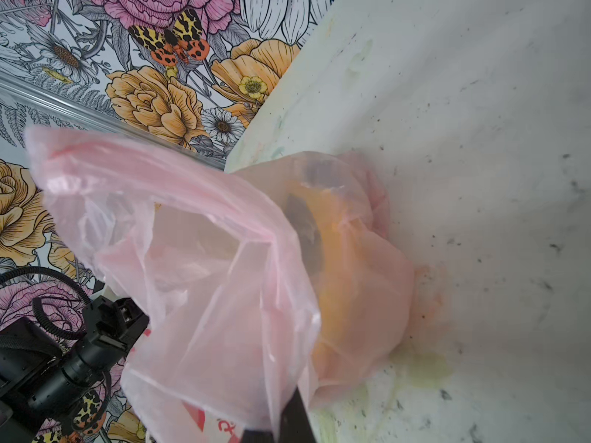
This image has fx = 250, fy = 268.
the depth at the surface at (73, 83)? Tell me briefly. The camera is 59.9 cm from the surface at (73, 83).
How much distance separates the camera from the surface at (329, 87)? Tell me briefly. That's 34.1 cm.
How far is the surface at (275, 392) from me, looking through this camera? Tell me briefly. Close to 7.2 cm.
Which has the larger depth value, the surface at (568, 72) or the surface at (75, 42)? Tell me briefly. The surface at (75, 42) sits farther back.
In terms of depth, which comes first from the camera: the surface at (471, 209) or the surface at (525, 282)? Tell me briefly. It looks like the surface at (525, 282) is nearer.
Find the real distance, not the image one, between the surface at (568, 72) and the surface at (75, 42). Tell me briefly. Somewhere around 75.8 cm.
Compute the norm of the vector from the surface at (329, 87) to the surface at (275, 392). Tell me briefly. Approximately 34.6 cm.
